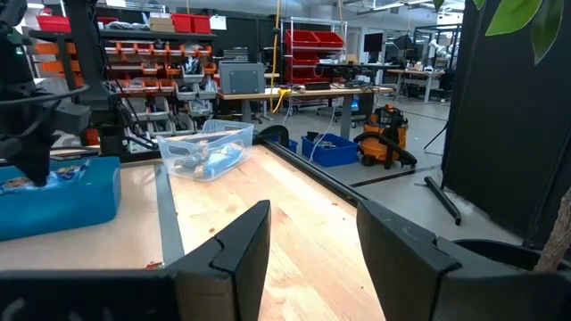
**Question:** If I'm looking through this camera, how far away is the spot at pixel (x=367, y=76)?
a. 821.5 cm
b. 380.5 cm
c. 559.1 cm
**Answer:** b

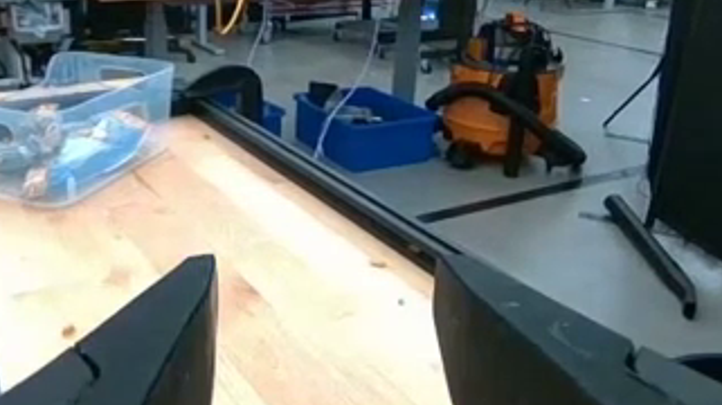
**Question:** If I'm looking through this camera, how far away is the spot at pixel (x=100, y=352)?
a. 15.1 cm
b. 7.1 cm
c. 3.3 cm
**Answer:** b

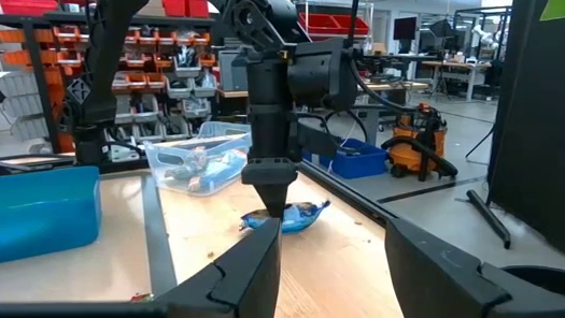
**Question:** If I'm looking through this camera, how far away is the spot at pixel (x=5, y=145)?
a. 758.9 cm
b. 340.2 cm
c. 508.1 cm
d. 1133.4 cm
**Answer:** b

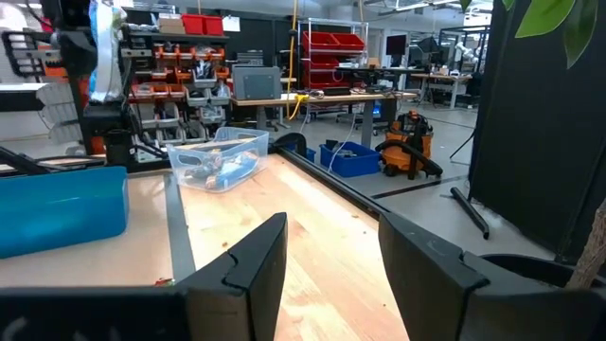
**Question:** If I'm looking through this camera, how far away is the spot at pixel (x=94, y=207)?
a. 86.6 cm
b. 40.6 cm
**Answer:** b

